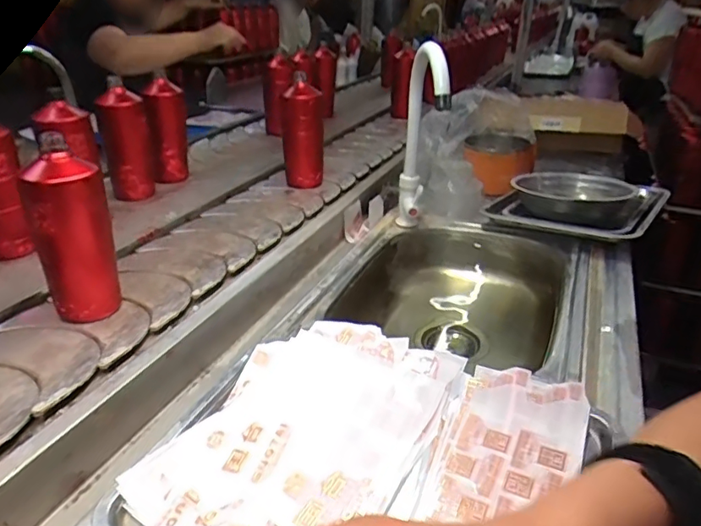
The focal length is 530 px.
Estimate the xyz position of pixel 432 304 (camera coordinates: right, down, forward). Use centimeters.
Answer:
(12.0, 6.0, 78.3)

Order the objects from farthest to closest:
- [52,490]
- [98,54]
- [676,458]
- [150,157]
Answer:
[98,54] → [150,157] → [52,490] → [676,458]

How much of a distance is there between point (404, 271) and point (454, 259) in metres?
0.13

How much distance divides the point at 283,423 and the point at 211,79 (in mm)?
1601

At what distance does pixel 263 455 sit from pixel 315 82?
1400 millimetres

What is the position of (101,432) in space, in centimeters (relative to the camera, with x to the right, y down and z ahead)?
(-23.5, 16.0, 50.3)

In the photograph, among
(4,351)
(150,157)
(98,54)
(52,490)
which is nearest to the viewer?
(52,490)

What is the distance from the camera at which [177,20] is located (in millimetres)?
2402

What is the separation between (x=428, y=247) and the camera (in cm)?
100.1

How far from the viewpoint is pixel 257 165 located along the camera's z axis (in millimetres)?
1172

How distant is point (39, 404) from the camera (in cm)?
50.7

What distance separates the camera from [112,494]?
43.6 cm

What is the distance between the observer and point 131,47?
163.9 centimetres

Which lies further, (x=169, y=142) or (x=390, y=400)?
(x=169, y=142)

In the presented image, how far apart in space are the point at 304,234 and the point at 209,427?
39.9 centimetres

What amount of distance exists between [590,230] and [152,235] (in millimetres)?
708

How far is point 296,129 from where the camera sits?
1050 millimetres

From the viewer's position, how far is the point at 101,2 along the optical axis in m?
1.83

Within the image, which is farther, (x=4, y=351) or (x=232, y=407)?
(x=4, y=351)

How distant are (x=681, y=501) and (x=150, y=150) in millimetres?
1026

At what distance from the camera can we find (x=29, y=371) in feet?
1.88

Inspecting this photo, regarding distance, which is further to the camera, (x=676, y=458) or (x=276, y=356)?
(x=276, y=356)

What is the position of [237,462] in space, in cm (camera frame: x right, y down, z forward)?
(-10.1, 17.9, 47.7)
